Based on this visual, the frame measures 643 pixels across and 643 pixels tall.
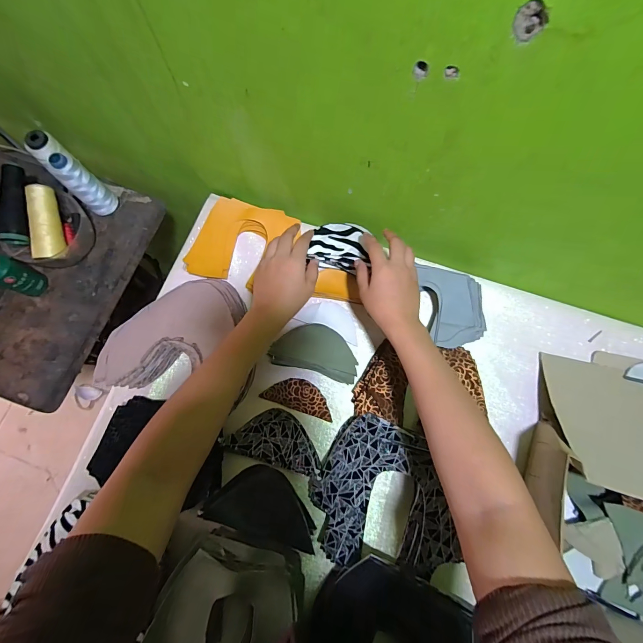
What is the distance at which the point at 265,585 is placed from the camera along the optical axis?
38.9 cm

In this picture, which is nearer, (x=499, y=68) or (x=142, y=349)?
(x=499, y=68)

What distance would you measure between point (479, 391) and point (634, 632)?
0.997 feet

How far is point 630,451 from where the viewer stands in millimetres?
461

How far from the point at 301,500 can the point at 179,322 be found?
0.975 feet

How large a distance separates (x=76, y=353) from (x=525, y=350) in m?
0.697

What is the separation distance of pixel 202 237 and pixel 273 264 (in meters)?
0.179

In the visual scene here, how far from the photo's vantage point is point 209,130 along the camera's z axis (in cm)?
43.8

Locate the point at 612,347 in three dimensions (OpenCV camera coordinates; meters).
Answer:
(0.437, 0.038, 0.494)

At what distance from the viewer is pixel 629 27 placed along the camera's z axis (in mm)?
208

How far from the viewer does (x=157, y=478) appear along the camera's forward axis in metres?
0.289

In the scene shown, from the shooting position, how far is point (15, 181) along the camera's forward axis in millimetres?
491

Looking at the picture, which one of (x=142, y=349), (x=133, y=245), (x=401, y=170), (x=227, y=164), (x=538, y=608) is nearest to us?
(x=538, y=608)

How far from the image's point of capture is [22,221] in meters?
0.501

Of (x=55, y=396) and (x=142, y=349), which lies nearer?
(x=142, y=349)

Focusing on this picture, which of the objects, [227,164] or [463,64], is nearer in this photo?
[463,64]

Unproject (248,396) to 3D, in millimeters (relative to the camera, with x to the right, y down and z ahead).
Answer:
(-109, 112, 491)

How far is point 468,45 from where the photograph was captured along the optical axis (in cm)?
24.6

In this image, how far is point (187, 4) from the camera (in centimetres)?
29.2

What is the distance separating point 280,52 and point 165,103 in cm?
20.3

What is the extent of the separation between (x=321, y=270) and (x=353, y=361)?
0.512ft

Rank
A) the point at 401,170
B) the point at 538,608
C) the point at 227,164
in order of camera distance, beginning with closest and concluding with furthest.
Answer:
the point at 538,608
the point at 401,170
the point at 227,164

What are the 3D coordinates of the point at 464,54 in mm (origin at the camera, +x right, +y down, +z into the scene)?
(110, -205, 252)
